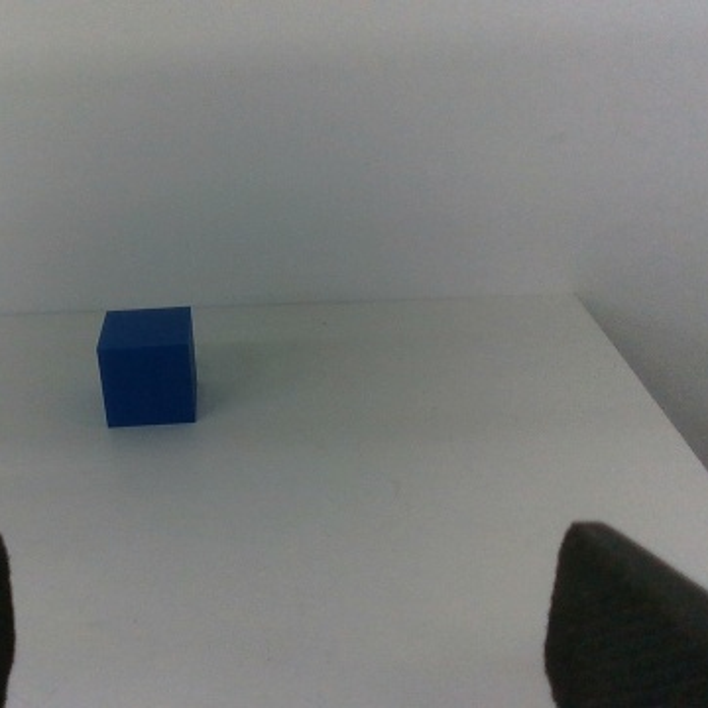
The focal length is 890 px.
How much do the fingers need to go left or right to get in line with the blue cube at (148, 335)? Answer in centimeters. -> 5.6 cm to the left.
